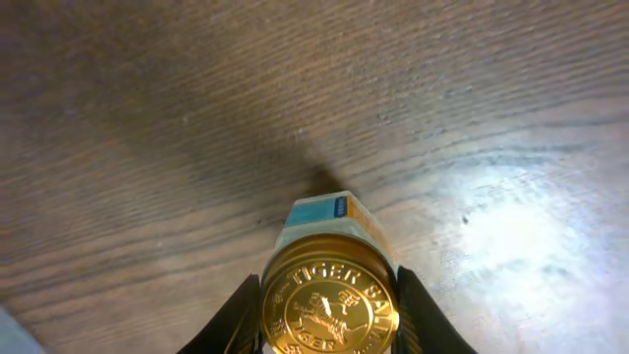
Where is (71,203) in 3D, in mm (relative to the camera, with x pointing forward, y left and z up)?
(143, 109, -12)

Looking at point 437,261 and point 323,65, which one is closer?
point 323,65

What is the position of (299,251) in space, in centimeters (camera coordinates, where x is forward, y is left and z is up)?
(8.0, 0.3, -1.9)

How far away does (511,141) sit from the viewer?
0.129 metres

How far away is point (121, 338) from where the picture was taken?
0.169 m

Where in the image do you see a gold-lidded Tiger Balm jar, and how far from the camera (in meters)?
[329, 299], 0.078 meters

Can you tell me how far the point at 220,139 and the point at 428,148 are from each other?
0.281ft

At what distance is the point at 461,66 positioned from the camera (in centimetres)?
12.0

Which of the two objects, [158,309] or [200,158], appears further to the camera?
[158,309]

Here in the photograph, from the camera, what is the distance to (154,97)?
0.127 metres

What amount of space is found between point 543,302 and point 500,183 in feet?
0.230

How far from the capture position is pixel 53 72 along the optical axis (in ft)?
0.408

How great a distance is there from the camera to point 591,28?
114 millimetres

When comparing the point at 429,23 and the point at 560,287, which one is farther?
the point at 560,287

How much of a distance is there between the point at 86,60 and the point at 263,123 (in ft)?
0.237

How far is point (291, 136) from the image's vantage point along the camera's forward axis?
0.427 feet

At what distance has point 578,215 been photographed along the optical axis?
0.455ft
